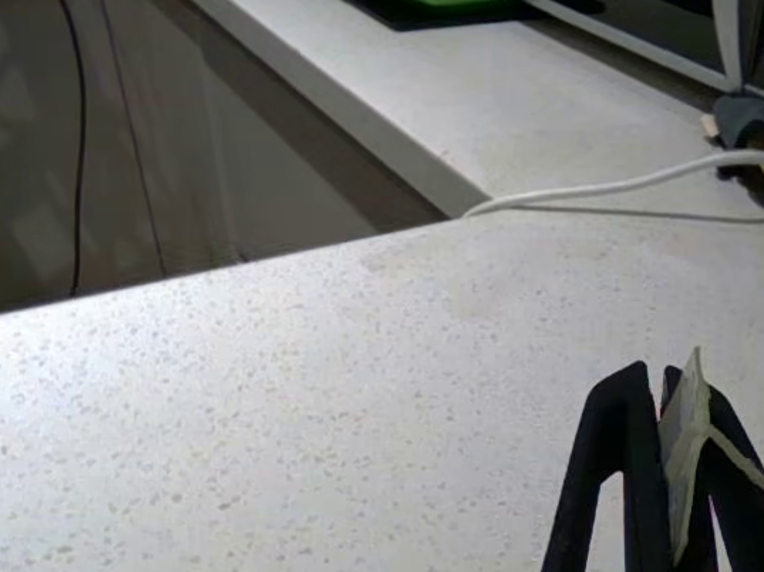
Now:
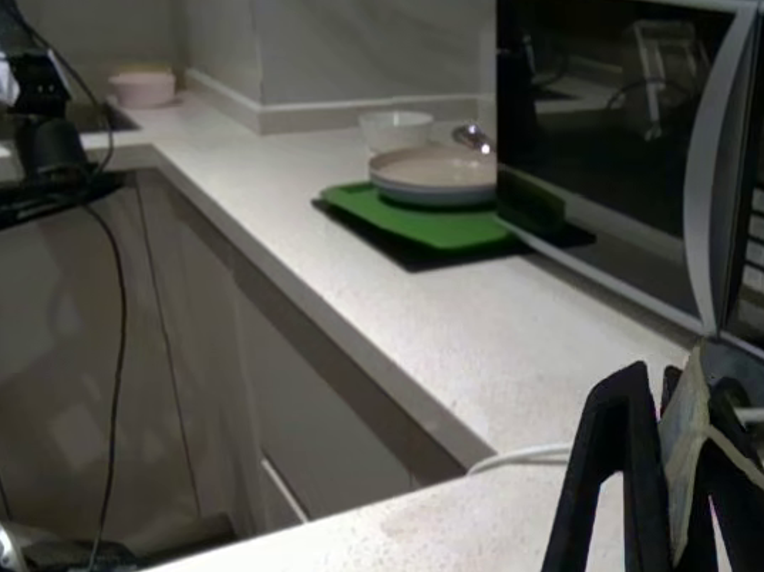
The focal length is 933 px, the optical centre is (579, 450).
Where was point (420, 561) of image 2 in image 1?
[406, 295]
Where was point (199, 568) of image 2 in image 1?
[154, 295]
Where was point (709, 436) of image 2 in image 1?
on the gripper
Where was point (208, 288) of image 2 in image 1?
[176, 73]
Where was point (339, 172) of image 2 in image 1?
out of view
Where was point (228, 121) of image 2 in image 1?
out of view
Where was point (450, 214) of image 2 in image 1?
out of view
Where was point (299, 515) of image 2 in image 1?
hidden
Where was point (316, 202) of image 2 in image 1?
out of view
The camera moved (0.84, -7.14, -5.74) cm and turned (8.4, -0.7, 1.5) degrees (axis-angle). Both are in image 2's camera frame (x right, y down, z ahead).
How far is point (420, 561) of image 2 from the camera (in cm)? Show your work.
Match in image 1: (406, 295)
Lens distortion: small
Corrected for the turn = (406, 295) rotated by (-8.4, 0.7, -1.5) degrees = (418, 438)
Disparity in y = 438 − 561 = -123 px
Pixels from centre = 438 − 450 = -12 px
Depth = (focal length × move down − pixels from centre × move ahead) ÷ disparity = (933 × (-7.14) − (-12) × (-5.74)) ÷ (-123) = (-6661.62 − 68.88) ÷ (-123) = -6730.5 ÷ (-123) = 54.7 cm
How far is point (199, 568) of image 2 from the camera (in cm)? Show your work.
Match in image 1: (154, 295)
Lens distortion: small
Corrected for the turn = (154, 295) rotated by (-8.4, 0.7, -1.5) degrees = (171, 444)
Disparity in y = 444 − 568 = -124 px
Pixels from centre = 444 − 450 = -6 px
Depth = (focal length × move down − pixels from centre × move ahead) ÷ disparity = (933 × (-7.14) − (-6) × (-5.74)) ÷ (-124) = (-6661.62 − 34.44) ÷ (-124) = -6696.06 ÷ (-124) = 54.0 cm
